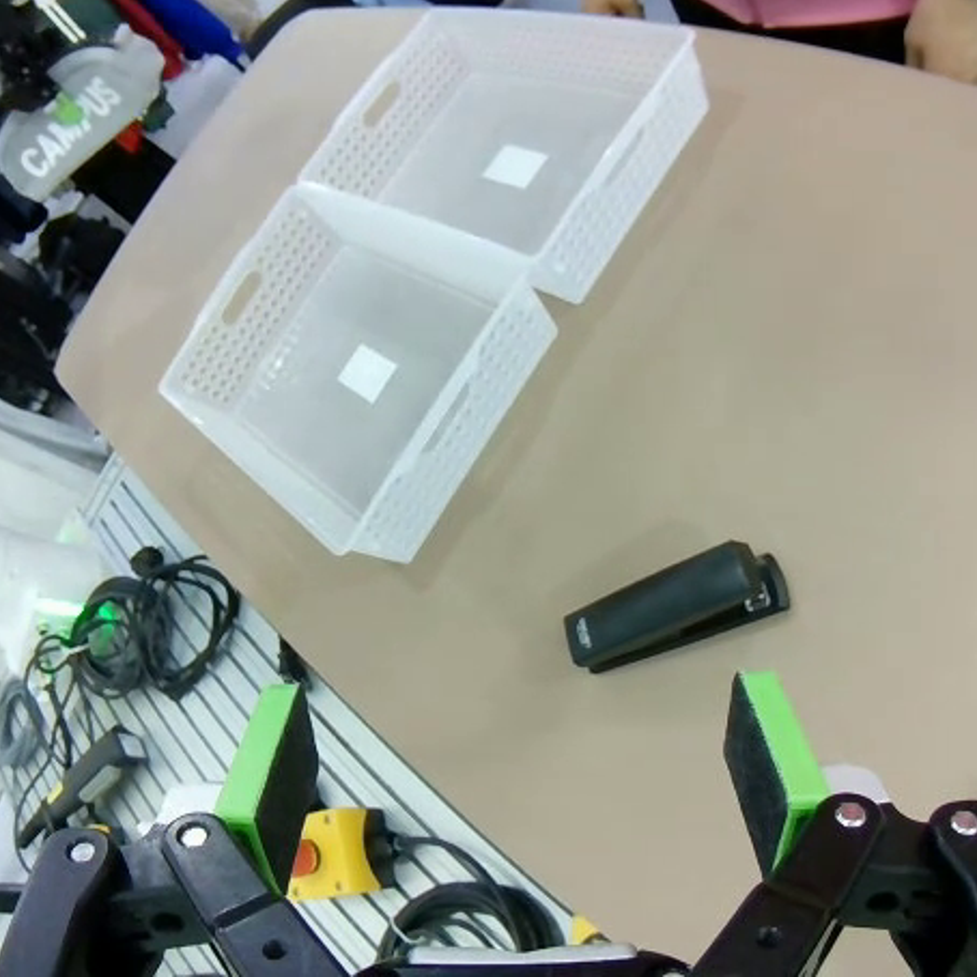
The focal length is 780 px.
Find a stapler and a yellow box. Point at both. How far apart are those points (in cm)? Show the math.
Stapler: at (674, 607), depth: about 38.3 cm
Yellow box: at (328, 855), depth: about 57.4 cm
Offset across the image: about 33.3 cm
Depth offset = 57.4 - 38.3 = 19.1 cm
Total distance = sqrt(offset across the image^2 + depth offset^2) = sqrt(33.3^2 + 19.1^2) = 38.4 cm
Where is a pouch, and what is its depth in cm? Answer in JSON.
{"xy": [76, 123], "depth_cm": 62.6}
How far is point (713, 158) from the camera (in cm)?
51.9
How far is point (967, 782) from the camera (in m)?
0.324
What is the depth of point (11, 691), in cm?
94.9
